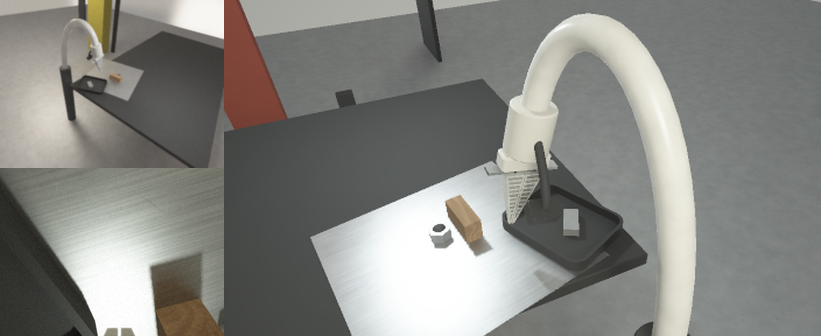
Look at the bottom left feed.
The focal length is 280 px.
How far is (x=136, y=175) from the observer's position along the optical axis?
0.147 m

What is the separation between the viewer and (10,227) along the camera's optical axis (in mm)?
126

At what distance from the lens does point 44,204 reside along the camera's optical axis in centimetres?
14.6

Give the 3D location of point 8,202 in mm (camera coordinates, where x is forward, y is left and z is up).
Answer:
(139, 51, 24)

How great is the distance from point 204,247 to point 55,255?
94 mm

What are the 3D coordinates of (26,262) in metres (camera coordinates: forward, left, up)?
(0.137, 0.041, -0.005)

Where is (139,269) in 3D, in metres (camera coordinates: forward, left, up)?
(0.179, -0.017, -0.011)

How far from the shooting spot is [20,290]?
16.7 centimetres

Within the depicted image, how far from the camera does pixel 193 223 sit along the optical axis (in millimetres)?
169

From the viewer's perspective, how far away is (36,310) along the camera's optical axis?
177mm

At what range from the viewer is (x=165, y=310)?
7.81 inches

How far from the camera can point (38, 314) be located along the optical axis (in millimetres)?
179

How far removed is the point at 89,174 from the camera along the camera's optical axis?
0.142 meters
